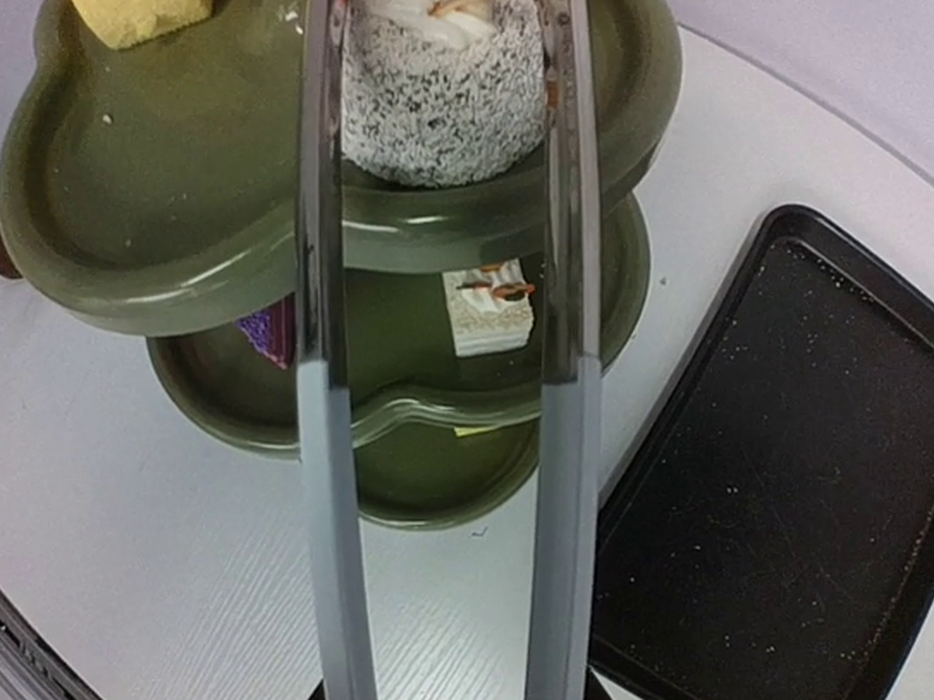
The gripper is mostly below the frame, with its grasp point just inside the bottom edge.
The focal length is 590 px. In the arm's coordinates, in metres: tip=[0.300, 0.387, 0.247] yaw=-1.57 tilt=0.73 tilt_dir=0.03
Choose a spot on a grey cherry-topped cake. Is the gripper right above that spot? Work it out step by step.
Grey cherry-topped cake: pixel (442, 98)
Where the gripper would land: (475, 596)
Gap right in the picture ≈ -0.001 m
Gap up in the picture ≈ 0.105 m
Picture right, in the arm's axes = (cos(yaw), sin(yaw)) = (cos(-1.57), sin(-1.57)) = (0.001, -1.000)
Picture up, in the arm's axes = (-sin(yaw), cos(yaw)) = (1.000, 0.001)
Move = gap right · picture right + gap up · picture up = -0.001 · (0.001, -1.000) + 0.105 · (1.000, 0.001) = (0.105, 0.001) m
New position = tip + move = (0.300, 0.387) + (0.105, 0.001) = (0.405, 0.388) m
Distance to move = √(0.105² + 0.001²) = 0.105 m
Lined up (within 0.02 m)? 0.105 ≥ 0.02, so no
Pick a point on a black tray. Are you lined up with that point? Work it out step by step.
Black tray: pixel (781, 520)
Where the gripper would land: (475, 596)
Gap right in the picture ≈ 0.196 m
Gap up in the picture ≈ 0.033 m
Picture right, in the arm's axes = (cos(yaw), sin(yaw)) = (cos(-1.57), sin(-1.57)) = (0.001, -1.000)
Picture up, in the arm's axes = (-sin(yaw), cos(yaw)) = (1.000, 0.001)
Move = gap right · picture right + gap up · picture up = 0.196 · (0.001, -1.000) + 0.033 · (1.000, 0.001) = (0.033, -0.196) m
New position = tip + move = (0.300, 0.387) + (0.033, -0.196) = (0.333, 0.191) m
Distance to move = √(0.033² + (-0.196)²) = 0.199 m
Lined up (within 0.02 m)? 0.199 ≥ 0.02, so no
